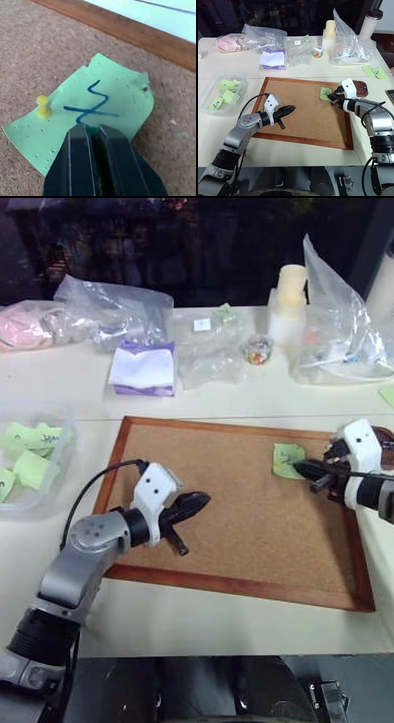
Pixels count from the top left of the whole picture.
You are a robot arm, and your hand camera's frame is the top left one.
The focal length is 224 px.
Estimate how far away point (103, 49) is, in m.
0.140
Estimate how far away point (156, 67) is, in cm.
12.7
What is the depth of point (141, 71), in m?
0.127
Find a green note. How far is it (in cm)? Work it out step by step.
Location: (114, 102)
Edges: (30, 162), (145, 72)
Size in the image = sqrt((145 - 30)**2 + (162 - 72)**2) = 146 px
Physical size ~ 8.0 cm
Distance from the camera = focal length * physical size / size in the image = 224 * 8.0 / 146 = 12.3 cm
